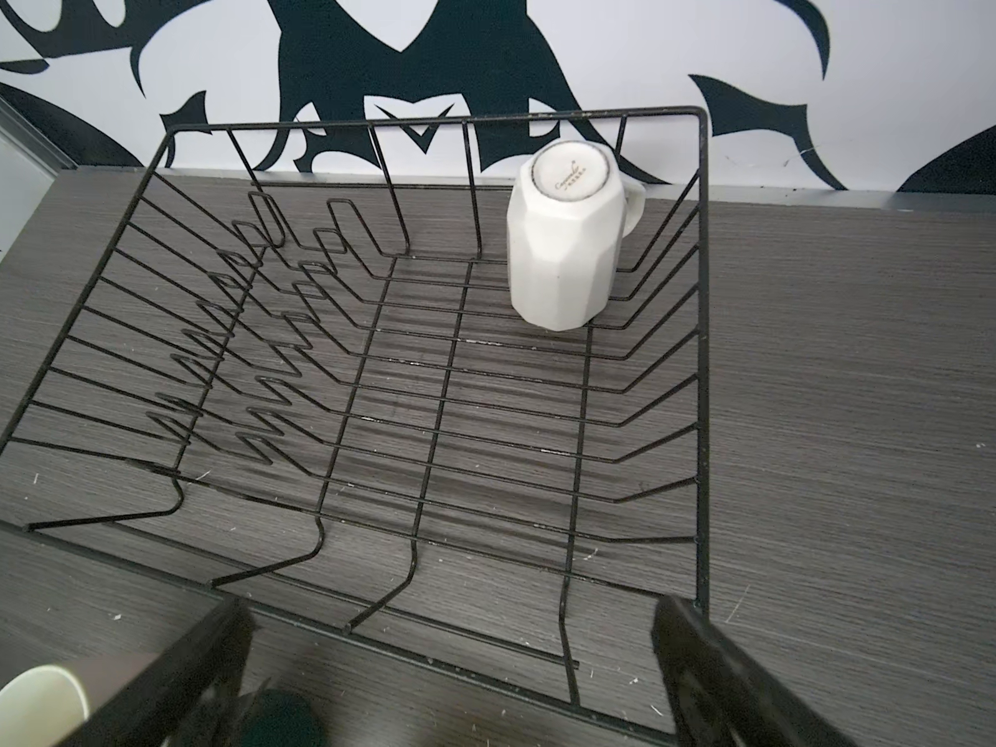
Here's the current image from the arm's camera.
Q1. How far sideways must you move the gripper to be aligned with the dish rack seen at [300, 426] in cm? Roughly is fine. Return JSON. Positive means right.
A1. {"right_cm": -14}

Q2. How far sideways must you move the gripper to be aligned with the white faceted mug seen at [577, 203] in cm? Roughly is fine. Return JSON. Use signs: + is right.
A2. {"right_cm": 7}

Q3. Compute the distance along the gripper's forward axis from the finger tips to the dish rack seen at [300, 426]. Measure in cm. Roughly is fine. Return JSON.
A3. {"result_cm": 26}

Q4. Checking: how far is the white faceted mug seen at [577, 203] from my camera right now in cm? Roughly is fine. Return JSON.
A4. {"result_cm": 24}

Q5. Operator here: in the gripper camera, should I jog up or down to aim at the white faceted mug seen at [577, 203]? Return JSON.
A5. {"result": "up"}

